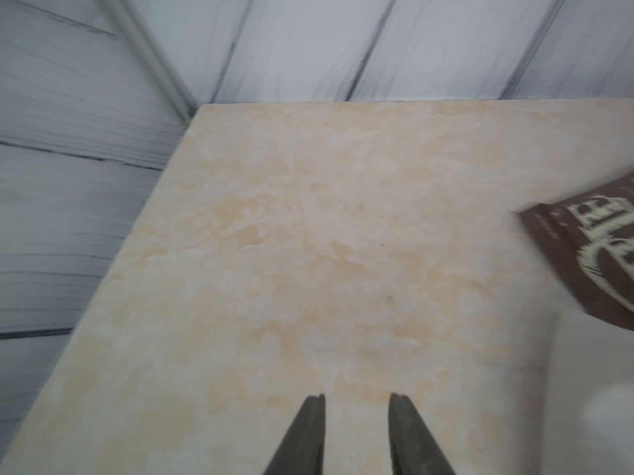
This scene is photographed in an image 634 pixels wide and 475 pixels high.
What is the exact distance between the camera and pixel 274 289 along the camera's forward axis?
0.267m

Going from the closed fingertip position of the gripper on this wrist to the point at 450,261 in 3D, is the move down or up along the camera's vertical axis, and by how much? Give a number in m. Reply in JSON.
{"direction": "up", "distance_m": 0.033}

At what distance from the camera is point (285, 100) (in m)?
0.430

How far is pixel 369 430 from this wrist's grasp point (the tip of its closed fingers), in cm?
13.4

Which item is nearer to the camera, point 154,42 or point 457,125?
point 457,125

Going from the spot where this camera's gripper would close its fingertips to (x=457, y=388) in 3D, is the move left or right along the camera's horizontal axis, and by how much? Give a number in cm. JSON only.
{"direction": "right", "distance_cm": 9.8}

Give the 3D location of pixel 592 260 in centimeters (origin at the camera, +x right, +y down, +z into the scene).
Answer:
(22.6, 1.7, 19.1)

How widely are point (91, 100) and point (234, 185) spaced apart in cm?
19.8

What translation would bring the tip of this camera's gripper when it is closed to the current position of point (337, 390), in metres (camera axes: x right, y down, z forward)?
(0.006, 0.062, 0.119)

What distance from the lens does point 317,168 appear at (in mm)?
336

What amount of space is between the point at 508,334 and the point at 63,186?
1.589ft

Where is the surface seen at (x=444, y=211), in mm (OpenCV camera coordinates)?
(136, -25, 268)

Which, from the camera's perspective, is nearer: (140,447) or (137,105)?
(140,447)

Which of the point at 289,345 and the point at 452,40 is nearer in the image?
the point at 289,345

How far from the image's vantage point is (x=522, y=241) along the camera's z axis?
0.767 ft

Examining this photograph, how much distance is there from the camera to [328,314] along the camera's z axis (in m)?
0.243

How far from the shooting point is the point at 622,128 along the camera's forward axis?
0.271 metres

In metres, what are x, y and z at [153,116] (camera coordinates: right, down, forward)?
(-0.234, -0.163, 0.429)

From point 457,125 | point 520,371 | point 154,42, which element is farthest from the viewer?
point 154,42

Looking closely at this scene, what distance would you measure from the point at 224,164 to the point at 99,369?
9.57 inches

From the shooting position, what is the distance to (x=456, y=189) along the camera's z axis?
279 mm

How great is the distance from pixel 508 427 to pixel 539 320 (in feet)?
0.281

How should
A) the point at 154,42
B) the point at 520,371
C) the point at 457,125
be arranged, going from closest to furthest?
the point at 520,371, the point at 457,125, the point at 154,42

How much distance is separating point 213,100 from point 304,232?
29.8 centimetres

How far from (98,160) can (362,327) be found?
0.379 meters

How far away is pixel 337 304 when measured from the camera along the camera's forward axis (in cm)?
24.6

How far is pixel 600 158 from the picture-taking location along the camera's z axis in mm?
258
